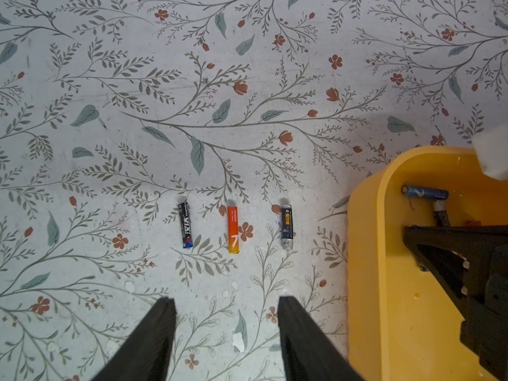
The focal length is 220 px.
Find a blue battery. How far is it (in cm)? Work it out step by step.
Pixel: (413, 191)
Edges: (401, 189), (448, 196)
Span in the image = √((448 - 401)² + (196 - 189)²) = 48 px
True span ≈ 4.6 cm
Depth = focal length × true span / span in the image = 220 × 4.6 / 48 = 21.1 cm
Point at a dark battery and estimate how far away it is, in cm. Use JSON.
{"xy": [183, 207], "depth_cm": 21.5}
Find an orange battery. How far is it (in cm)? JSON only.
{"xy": [233, 214], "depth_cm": 21.6}
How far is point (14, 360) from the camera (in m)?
0.20
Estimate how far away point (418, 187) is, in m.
0.22
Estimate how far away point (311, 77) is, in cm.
24.9
